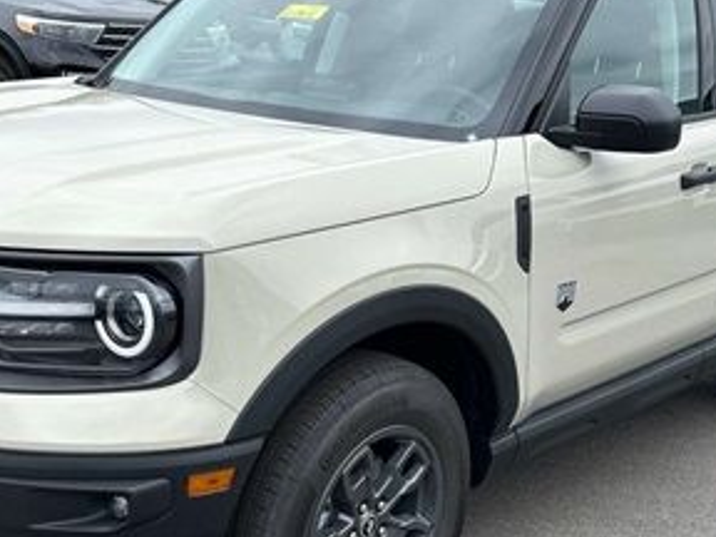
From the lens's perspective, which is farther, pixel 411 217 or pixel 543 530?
pixel 543 530

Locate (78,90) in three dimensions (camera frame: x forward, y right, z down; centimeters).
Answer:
(411, -91, -58)

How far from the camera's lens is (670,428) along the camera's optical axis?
16.5ft

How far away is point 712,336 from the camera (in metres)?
4.34

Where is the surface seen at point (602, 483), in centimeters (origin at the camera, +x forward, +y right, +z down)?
(444, 85, 75)

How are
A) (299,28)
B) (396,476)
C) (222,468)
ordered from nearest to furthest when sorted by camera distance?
(222,468) → (396,476) → (299,28)

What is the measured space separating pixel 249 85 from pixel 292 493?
1486 mm

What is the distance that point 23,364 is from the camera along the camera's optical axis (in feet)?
8.27

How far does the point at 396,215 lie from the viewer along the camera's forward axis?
115 inches

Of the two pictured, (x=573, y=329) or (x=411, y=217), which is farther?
(x=573, y=329)

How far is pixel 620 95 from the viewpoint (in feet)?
10.7

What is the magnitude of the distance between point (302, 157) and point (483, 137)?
1.80 ft

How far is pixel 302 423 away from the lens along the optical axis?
9.09 feet

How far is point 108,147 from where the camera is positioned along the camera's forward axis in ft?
10.1

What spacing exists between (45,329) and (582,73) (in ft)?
5.88

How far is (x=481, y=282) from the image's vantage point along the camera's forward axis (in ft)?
10.3

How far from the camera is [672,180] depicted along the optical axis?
151 inches

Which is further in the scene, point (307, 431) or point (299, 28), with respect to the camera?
point (299, 28)

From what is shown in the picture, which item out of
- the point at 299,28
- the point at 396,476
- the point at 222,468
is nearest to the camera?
the point at 222,468

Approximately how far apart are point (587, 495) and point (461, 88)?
63.0 inches

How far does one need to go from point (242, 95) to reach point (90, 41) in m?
5.63

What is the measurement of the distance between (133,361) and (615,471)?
99.6 inches

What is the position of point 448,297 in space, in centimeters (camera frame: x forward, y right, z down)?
(304, 22, 7)
